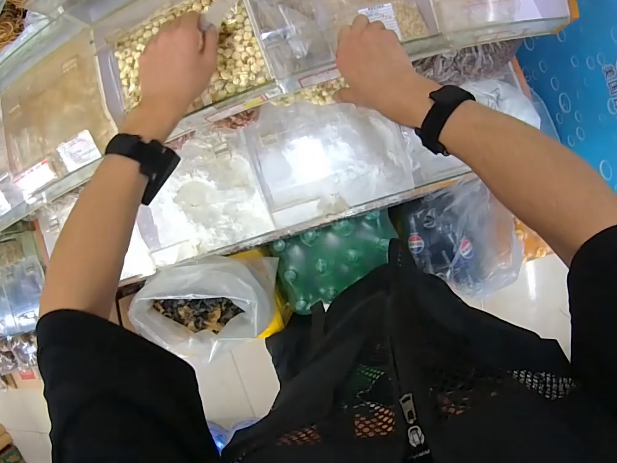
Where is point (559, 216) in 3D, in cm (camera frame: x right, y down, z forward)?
(18.6, -1.3, 23.4)

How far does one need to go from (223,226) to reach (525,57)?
989 mm

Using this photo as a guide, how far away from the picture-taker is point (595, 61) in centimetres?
60.2

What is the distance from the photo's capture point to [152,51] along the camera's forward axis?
35.7 centimetres

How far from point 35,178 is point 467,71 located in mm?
779

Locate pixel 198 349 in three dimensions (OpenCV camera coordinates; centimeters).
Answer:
(-25.1, 27.0, 80.7)

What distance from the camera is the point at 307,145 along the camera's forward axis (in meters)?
0.753

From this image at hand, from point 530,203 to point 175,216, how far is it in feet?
2.284

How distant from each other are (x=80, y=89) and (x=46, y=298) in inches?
16.07

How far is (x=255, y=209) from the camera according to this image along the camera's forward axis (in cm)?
78.1

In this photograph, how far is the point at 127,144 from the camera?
12.82 inches

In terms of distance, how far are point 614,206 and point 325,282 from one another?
0.748 meters

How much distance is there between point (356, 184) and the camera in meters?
0.757

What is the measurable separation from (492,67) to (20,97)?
84.4 centimetres

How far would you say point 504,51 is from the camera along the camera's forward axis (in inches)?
23.58

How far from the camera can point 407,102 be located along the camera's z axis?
334 mm

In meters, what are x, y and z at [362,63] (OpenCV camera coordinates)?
(0.058, -0.178, 0.370)

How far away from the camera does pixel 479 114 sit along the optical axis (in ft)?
0.917
